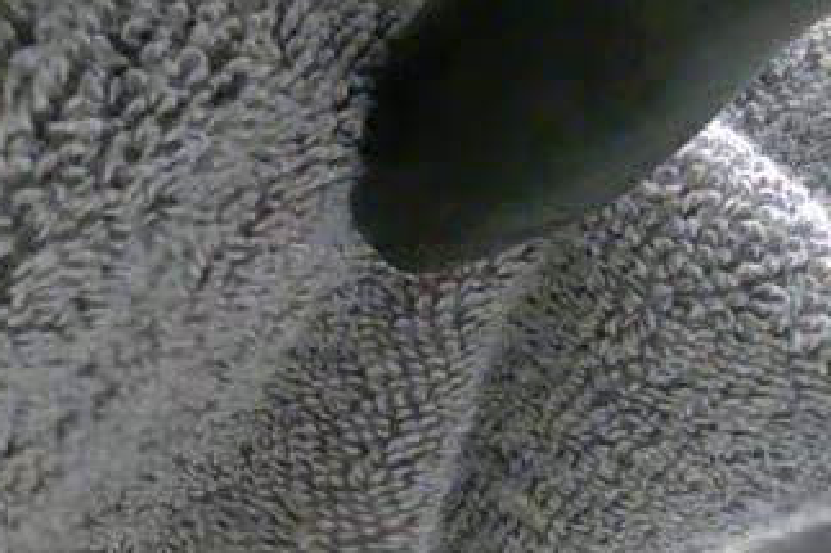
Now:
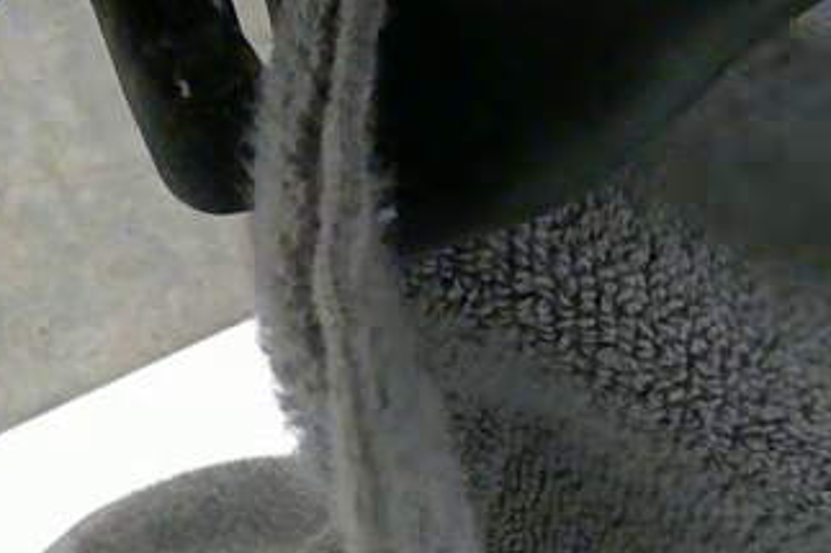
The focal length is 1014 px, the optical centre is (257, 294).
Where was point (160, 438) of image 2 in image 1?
out of view
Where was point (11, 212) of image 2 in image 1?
out of view
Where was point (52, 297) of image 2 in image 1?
out of view
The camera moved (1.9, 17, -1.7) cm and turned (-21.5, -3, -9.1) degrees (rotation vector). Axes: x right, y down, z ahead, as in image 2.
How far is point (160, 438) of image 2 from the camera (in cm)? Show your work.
Same point in image 1: out of view, so can't triangulate
Estimated depth ≈ 56.2 cm
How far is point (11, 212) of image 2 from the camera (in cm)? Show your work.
Same point in image 1: out of view, so can't triangulate
Estimated depth ≈ 63.9 cm
